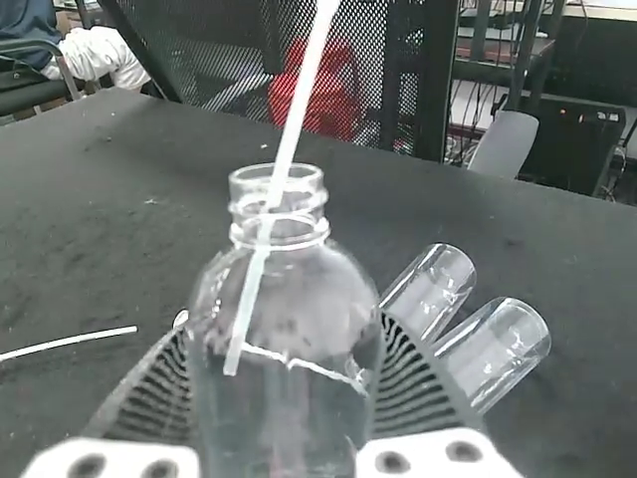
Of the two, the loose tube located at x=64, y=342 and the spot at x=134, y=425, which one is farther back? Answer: the loose tube located at x=64, y=342
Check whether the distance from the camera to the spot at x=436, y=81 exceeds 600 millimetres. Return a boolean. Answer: false
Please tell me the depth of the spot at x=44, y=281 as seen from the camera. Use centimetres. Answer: 33.2 centimetres
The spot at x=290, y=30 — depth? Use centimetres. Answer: 50.0 centimetres
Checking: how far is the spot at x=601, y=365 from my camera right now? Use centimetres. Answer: 25.7 centimetres
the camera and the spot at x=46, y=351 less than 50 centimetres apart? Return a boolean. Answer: true
